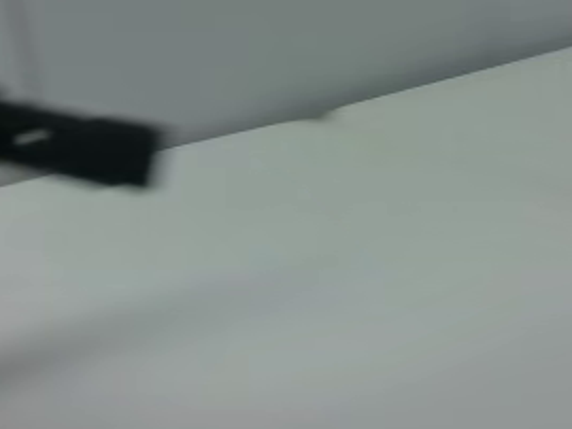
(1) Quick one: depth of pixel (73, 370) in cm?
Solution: approximately 54.4 centimeters
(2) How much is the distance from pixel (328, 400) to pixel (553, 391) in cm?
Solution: approximately 8.3 centimeters
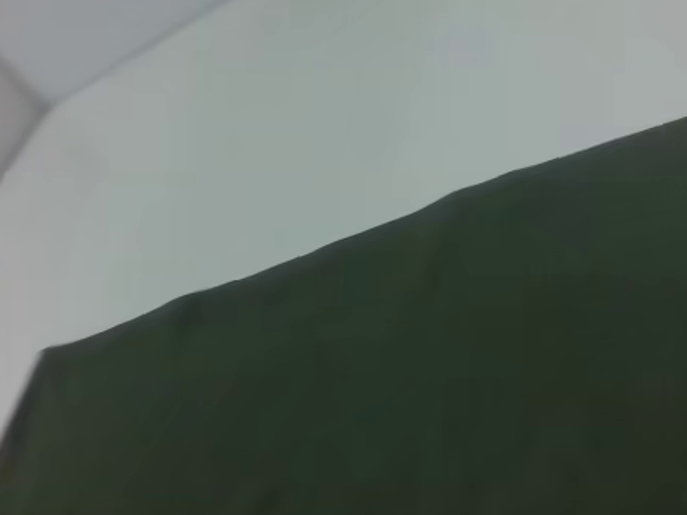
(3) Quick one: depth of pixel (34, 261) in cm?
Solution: approximately 87.1 centimeters
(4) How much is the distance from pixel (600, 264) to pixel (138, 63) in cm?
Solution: approximately 83.6 centimeters
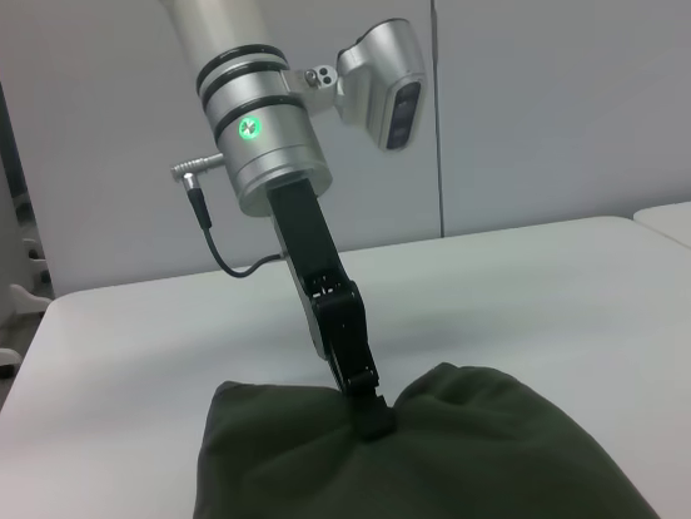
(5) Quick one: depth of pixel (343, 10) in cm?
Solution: approximately 71.5 centimeters
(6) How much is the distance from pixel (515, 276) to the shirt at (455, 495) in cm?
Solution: approximately 34.1 centimeters
